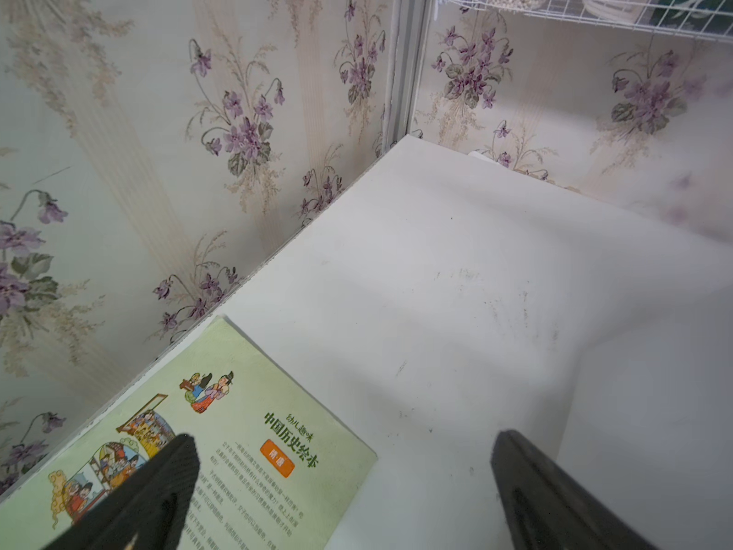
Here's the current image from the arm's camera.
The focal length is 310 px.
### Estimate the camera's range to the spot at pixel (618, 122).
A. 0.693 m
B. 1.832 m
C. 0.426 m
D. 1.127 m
C.

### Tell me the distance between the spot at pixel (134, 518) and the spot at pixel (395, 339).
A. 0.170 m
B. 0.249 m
B.

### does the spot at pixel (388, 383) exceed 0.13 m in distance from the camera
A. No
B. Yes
B.

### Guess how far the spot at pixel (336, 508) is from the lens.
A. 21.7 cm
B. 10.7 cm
A.

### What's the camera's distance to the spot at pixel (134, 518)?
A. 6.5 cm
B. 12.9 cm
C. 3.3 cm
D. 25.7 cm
A.

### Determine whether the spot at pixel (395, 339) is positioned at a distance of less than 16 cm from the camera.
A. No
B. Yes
A.

